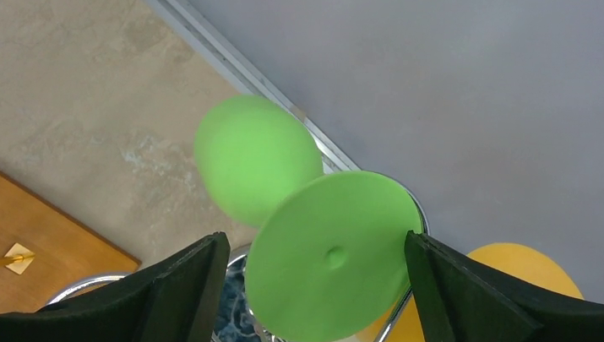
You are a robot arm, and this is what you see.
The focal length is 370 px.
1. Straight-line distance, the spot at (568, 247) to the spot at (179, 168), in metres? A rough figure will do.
Just about 0.43 metres.
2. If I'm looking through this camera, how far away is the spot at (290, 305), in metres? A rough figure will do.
0.14 metres from the camera.
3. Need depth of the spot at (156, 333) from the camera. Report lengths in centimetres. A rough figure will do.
That's 9 centimetres.
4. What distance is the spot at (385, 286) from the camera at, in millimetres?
It's roughly 141 millimetres from the lens.
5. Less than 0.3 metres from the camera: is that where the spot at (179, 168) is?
no
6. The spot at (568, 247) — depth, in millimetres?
That's 330 millimetres.
